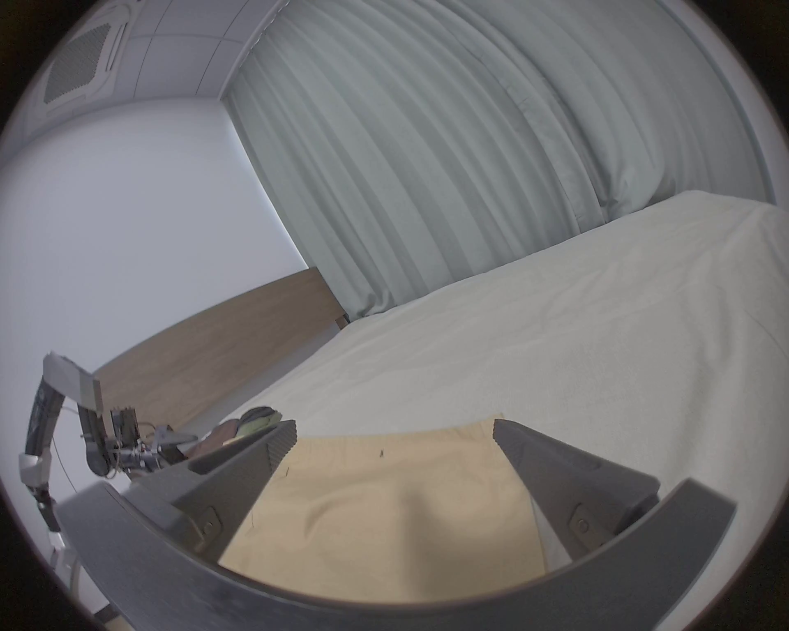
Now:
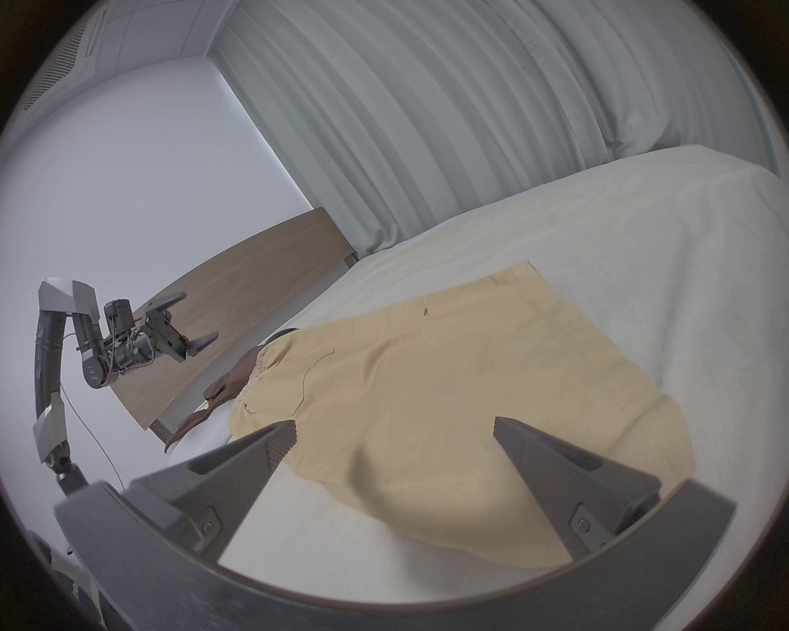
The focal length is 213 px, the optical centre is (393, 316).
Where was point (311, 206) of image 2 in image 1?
[305, 264]
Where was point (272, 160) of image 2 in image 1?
[271, 215]
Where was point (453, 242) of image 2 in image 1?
[437, 327]
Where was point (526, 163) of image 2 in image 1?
[517, 230]
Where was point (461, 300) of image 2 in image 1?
[420, 449]
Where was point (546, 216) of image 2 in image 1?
[536, 308]
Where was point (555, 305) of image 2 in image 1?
[517, 497]
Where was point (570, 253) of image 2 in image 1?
[558, 388]
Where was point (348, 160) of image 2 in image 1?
[343, 223]
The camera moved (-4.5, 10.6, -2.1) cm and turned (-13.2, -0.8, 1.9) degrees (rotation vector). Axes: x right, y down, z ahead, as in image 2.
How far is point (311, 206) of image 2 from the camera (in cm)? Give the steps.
In image 1: (305, 264)
Lens distortion: too large to triangulate
Depth by eye ≈ 131.9 cm
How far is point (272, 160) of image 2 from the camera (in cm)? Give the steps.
In image 1: (271, 215)
Lens distortion: too large to triangulate
Depth by eye ≈ 114.0 cm
